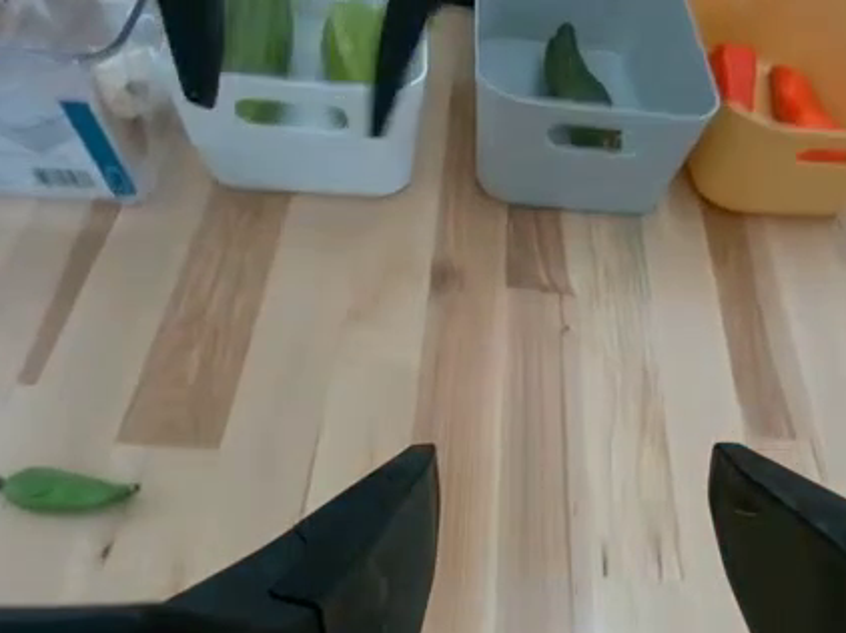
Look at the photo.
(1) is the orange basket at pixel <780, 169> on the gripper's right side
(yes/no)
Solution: Yes.
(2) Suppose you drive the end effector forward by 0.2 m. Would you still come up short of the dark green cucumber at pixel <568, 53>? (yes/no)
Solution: Yes.
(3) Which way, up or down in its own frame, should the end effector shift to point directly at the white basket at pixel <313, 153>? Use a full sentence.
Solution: In the gripper frame, the vertical direction toward the white basket at pixel <313, 153> is up.
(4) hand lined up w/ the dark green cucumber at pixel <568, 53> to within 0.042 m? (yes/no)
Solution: No.
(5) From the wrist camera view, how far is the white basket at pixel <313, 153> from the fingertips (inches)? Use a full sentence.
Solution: The separation between the fingertips and the white basket at pixel <313, 153> measures 12.3 in.
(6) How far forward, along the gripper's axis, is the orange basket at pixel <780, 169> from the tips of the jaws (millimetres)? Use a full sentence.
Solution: The fingertips would come level with the orange basket at pixel <780, 169> after a forward move of 319 mm.
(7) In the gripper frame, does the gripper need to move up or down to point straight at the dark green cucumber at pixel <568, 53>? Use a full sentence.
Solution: To aim directly at the dark green cucumber at pixel <568, 53>, the end effector must shift, in its own frame, up.
